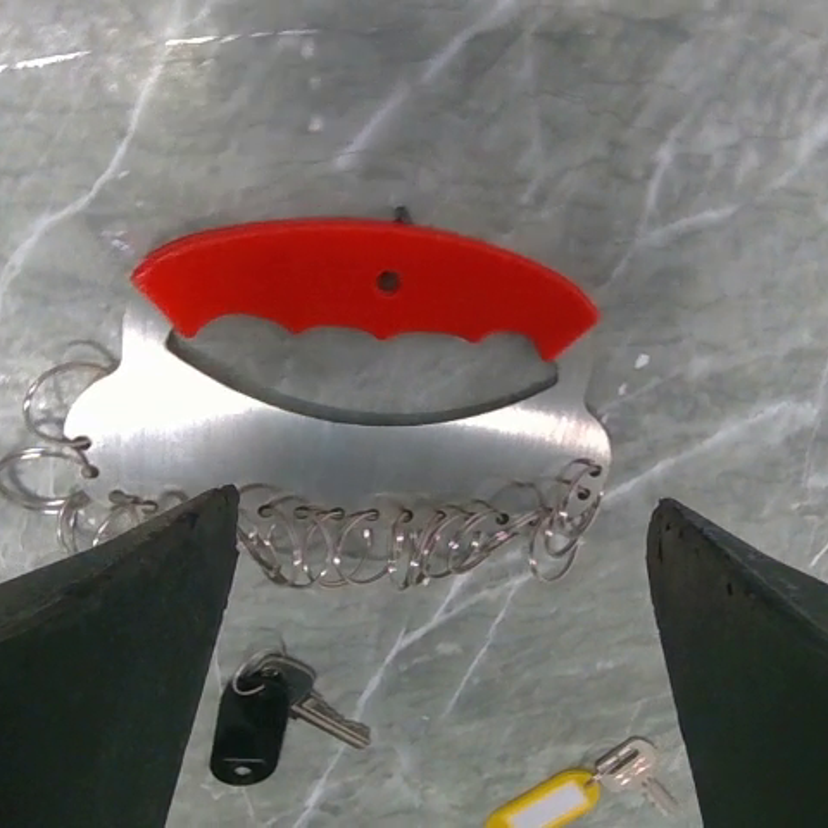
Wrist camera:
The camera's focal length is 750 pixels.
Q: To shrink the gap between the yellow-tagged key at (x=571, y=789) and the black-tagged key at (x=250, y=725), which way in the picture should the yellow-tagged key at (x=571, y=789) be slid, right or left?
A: left
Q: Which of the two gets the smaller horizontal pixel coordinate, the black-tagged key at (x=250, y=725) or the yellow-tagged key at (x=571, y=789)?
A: the black-tagged key
